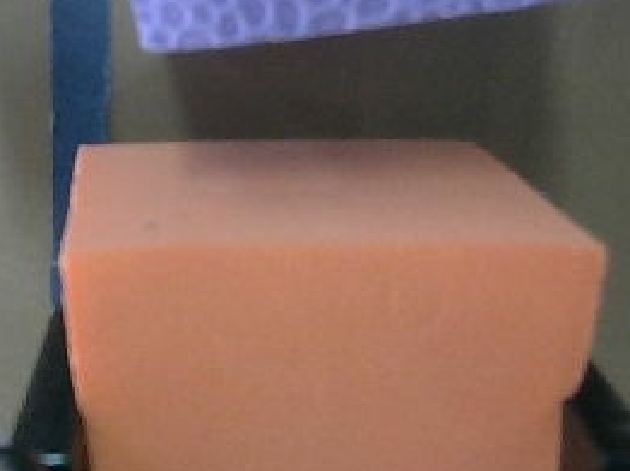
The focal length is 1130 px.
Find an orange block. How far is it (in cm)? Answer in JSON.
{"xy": [333, 337], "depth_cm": 12.3}
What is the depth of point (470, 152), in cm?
17.4
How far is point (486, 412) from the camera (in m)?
0.12
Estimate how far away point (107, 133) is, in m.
0.19
